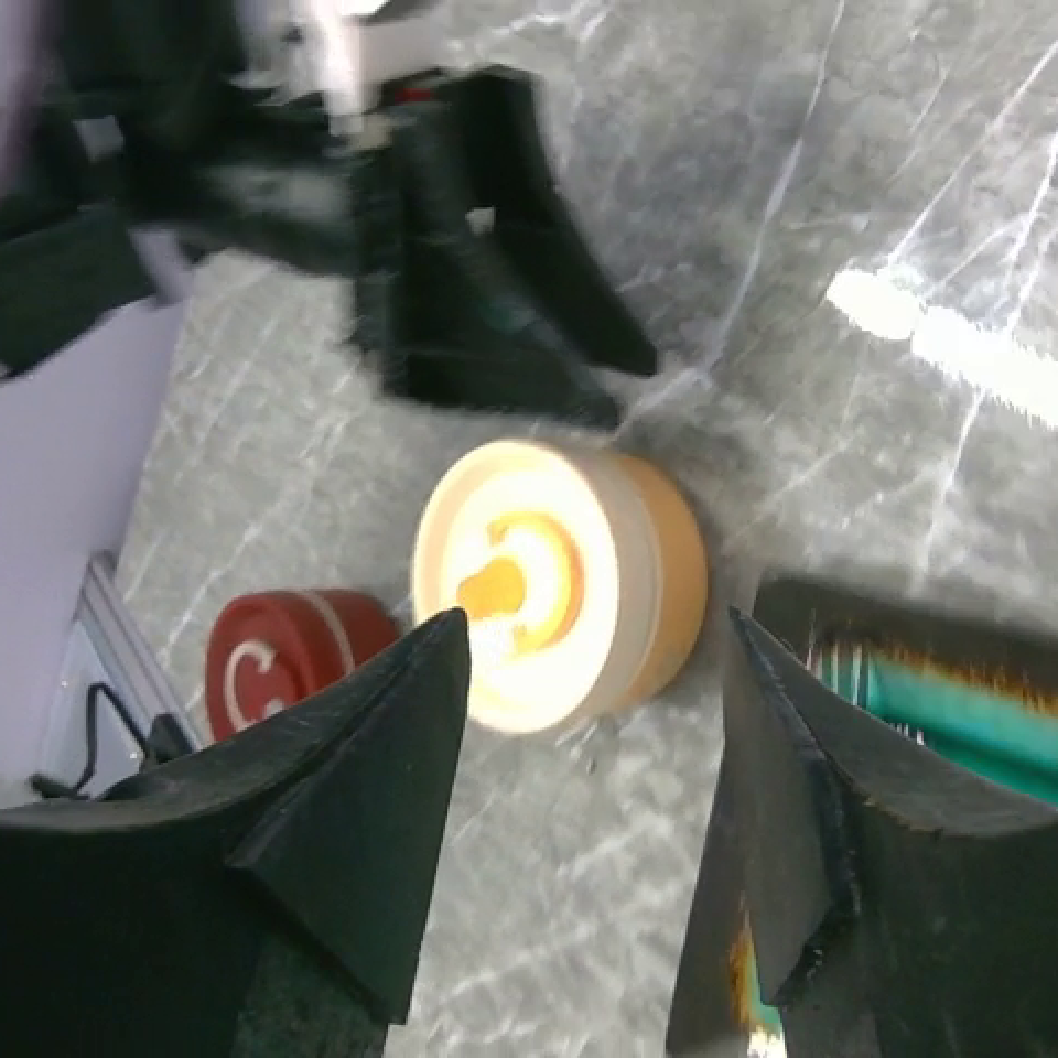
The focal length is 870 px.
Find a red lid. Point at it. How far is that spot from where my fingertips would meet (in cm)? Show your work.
Where the fingertips would meet: pixel (591, 632), depth ≈ 14.9 cm
Red lid: pixel (281, 644), depth ≈ 46.5 cm
Forward = object depth - fingertip depth = 46.5 - 14.9 = 31.6 cm
Right of the fingertips ≈ -17.8 cm
Down from the fingertips ≈ 4.6 cm
Total distance = sqrt(forward^2 + right^2 + down^2) = sqrt(31.6^2 + (-17.8)^2 + 4.6^2) = 36.6 cm
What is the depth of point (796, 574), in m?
0.312
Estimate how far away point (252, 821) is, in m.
0.067
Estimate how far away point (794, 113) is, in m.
0.342
